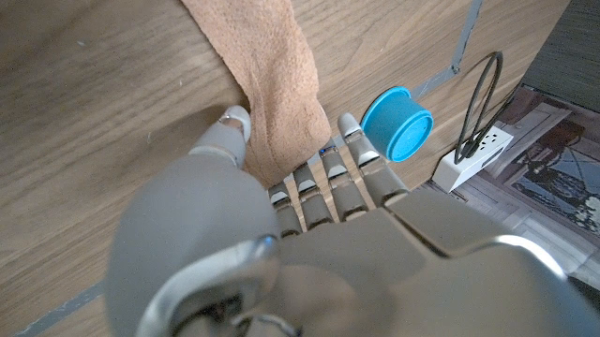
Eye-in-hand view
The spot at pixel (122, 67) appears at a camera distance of 116 millimeters.
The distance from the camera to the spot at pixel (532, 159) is 442 millimeters.
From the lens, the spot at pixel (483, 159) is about 418 millimeters away.
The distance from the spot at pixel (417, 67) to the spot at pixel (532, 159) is 431 millimeters.
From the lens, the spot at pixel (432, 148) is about 387 millimeters away.
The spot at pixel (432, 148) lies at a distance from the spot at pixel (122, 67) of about 443 millimeters.
